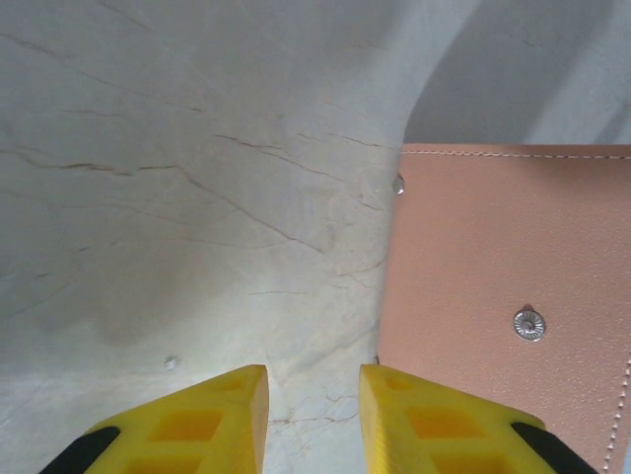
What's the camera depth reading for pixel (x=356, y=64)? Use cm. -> 13.6
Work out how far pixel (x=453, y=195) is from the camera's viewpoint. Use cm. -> 13.2
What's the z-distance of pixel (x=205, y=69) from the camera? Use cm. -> 11.1
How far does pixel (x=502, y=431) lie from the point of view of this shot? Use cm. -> 6.1
